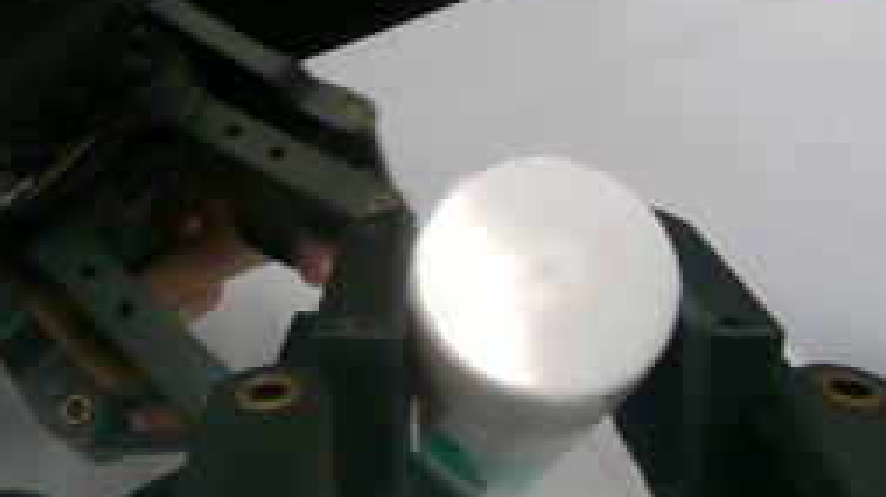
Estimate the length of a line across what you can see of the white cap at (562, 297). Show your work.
Real size ≈ 2.7 cm
Edges: (411, 297), (677, 297)
Size in pixels = 677 - 411 = 266 px
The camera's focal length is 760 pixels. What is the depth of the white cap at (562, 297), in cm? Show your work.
Depth = focal length * real size / size in pixels = 760 * 2.7 / 266 = 7.7 cm
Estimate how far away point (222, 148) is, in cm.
14.9
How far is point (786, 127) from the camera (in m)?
0.33
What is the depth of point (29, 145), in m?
0.14
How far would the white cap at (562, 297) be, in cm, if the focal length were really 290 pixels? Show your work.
Depth = focal length * real size / size in pixels = 290 * 2.7 / 266 = 2.9 cm
